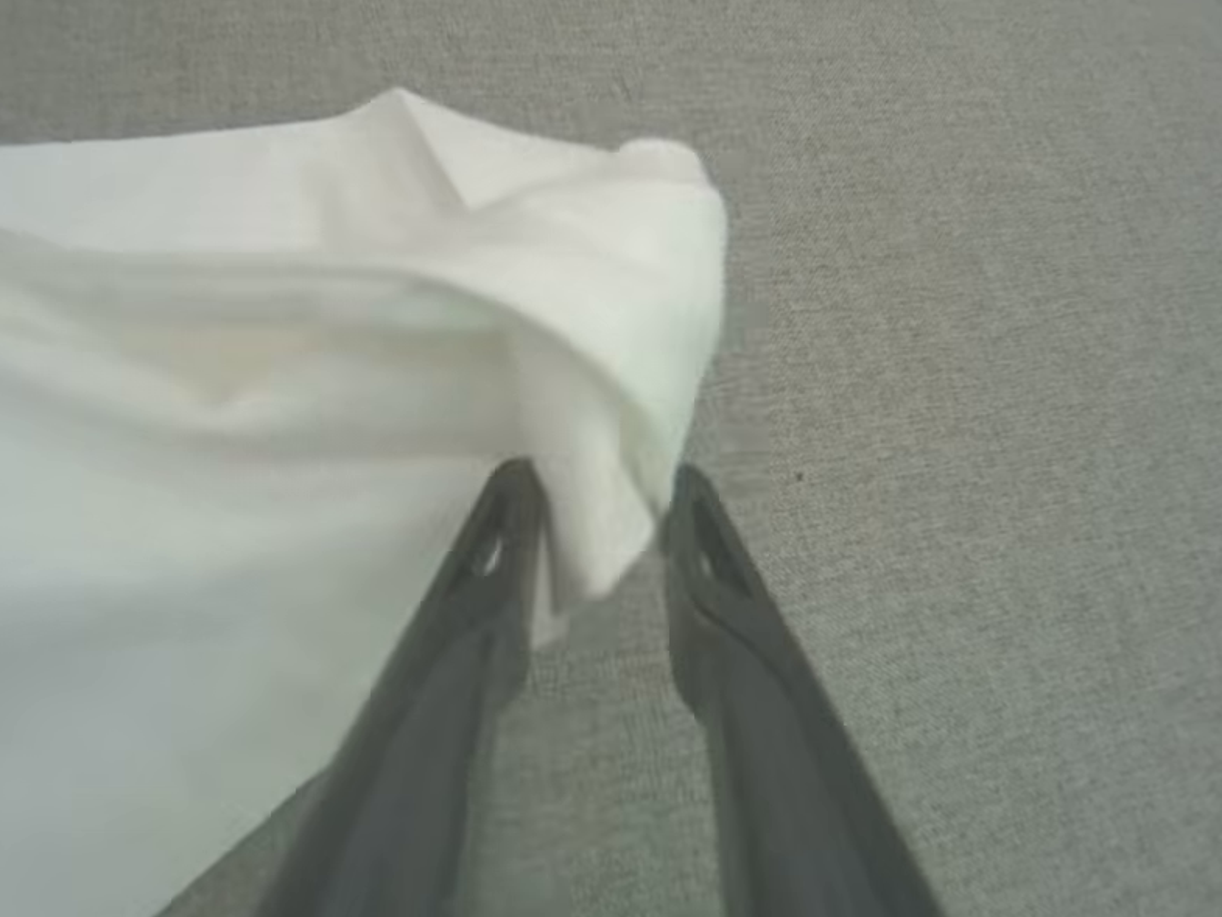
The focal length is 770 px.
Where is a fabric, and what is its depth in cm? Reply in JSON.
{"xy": [1085, 450], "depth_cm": 17.8}
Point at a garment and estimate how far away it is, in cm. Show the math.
Location: (158, 455)
Opposite edges: (148, 140), (148, 916)
Size in pixels = 916 - 140 = 776 px
True size: about 14.8 cm
Depth = focal length * true size / size in pixels = 770 * 14.8 / 776 = 14.7 cm
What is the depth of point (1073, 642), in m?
0.160
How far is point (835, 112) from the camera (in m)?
0.204
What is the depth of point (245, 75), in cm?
17.7
